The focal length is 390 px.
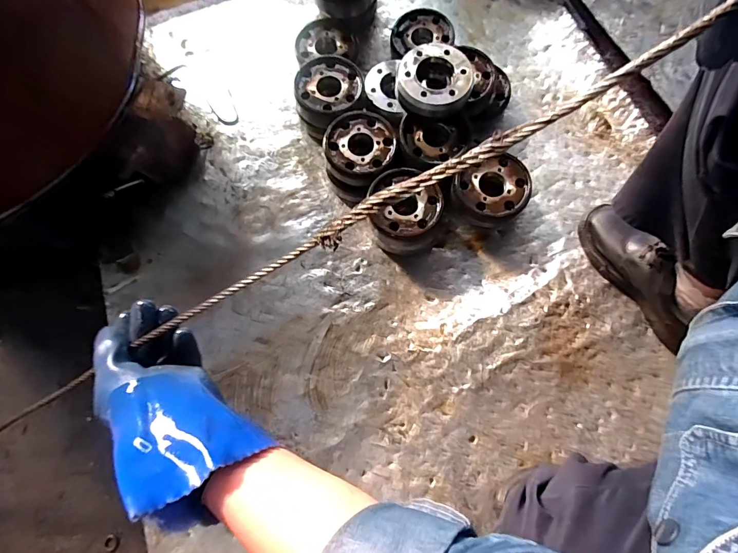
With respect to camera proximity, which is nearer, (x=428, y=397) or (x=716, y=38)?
(x=716, y=38)

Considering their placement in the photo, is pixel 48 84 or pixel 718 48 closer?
pixel 718 48

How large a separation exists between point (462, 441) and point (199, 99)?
2.466ft

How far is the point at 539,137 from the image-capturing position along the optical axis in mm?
701

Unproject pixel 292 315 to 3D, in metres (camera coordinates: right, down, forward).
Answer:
(-0.125, 0.064, 0.631)

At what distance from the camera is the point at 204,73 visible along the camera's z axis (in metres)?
0.738

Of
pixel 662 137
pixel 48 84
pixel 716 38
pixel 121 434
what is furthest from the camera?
pixel 48 84

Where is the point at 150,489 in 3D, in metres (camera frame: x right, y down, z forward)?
(-0.142, 0.138, 0.250)

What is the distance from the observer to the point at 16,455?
58.7cm

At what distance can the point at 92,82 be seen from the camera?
1.666 ft

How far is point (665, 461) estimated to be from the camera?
10.00 inches

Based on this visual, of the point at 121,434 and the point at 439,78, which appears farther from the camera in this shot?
the point at 439,78

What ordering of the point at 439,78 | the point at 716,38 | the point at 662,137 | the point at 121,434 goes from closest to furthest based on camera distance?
the point at 716,38 → the point at 121,434 → the point at 662,137 → the point at 439,78

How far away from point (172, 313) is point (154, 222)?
1.162ft

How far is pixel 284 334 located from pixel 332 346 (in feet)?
0.266

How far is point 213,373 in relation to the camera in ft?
1.951

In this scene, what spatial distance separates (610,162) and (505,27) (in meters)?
0.333

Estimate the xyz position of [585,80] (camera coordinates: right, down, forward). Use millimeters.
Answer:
(387, -350, 690)

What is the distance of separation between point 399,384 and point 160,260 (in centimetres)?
44.3

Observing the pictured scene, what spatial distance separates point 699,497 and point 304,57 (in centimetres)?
79.1

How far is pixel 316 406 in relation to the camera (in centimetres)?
58.8

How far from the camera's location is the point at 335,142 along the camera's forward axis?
637mm

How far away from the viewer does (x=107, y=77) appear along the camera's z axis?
20.22 inches
